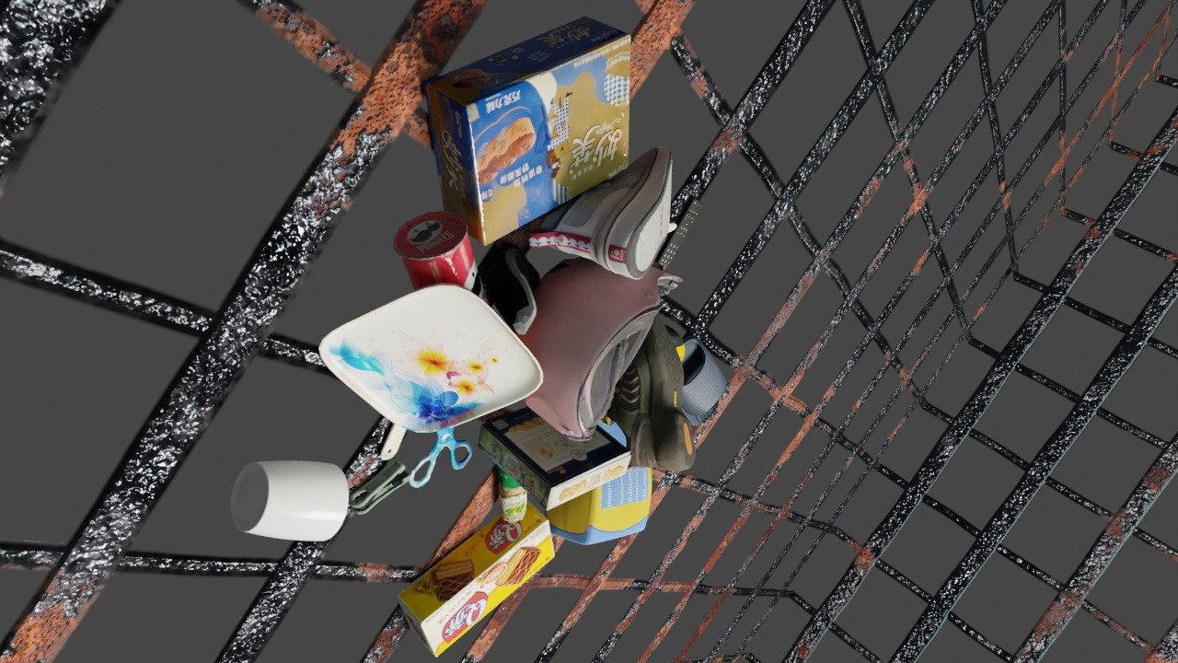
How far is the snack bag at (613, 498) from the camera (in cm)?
129.7
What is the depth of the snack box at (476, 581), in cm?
122.4
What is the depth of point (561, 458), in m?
1.083
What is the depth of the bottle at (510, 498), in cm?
118.5
